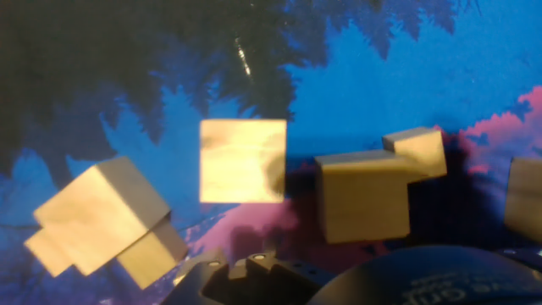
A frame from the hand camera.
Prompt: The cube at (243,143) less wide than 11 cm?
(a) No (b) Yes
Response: (b) Yes

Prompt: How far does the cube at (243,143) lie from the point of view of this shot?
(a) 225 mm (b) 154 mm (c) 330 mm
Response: (a) 225 mm

